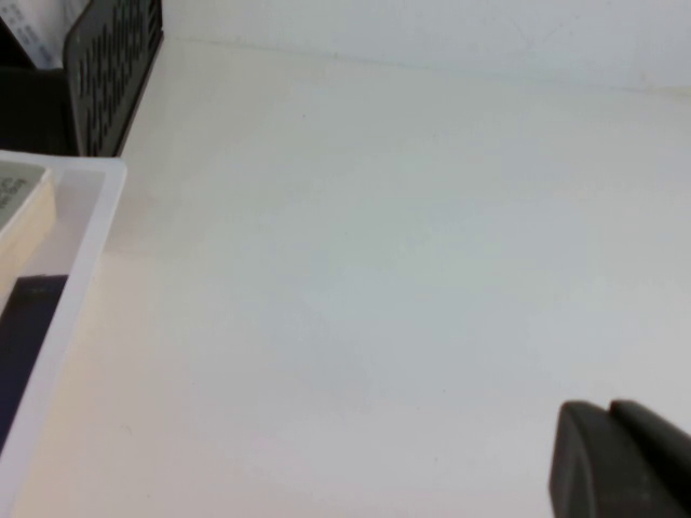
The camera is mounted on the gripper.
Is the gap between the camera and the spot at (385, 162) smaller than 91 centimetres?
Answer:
yes
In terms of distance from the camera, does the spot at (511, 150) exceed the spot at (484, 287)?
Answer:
yes
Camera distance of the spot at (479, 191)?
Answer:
45.0 centimetres
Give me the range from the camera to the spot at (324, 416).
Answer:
29.6 centimetres
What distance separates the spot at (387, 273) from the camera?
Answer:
37.4 centimetres
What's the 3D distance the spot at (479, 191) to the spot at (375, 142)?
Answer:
8.5 centimetres
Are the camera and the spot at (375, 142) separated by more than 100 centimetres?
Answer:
no
